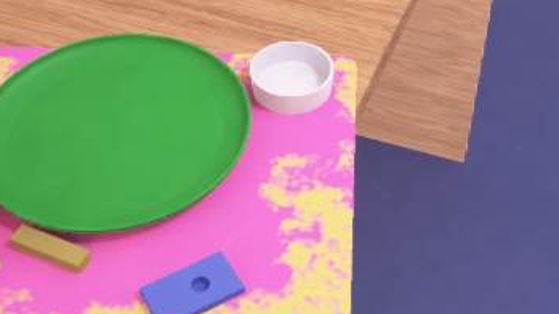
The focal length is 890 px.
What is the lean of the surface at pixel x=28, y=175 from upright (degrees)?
90
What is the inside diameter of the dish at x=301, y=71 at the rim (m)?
0.074
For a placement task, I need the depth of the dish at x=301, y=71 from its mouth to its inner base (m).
0.022
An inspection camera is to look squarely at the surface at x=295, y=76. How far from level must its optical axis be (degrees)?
90
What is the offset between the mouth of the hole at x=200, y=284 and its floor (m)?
0.007
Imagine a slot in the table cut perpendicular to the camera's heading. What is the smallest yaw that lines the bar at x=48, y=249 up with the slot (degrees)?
25
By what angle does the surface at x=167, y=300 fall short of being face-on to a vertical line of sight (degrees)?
0
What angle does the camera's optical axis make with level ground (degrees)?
47
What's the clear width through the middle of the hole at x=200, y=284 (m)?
0.014
